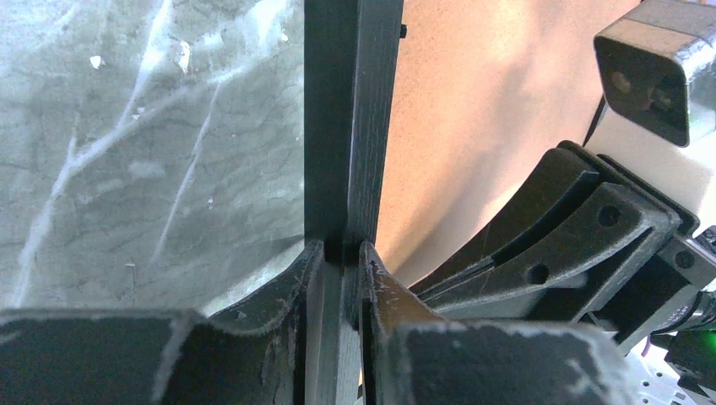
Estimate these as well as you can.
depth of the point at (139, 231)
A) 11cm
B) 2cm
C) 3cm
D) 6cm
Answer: A
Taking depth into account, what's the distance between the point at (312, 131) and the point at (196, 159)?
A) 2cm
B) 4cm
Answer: B
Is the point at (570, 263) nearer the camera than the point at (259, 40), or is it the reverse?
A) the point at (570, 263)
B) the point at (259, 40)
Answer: B
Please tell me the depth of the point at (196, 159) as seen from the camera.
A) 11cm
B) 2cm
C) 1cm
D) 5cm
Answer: A
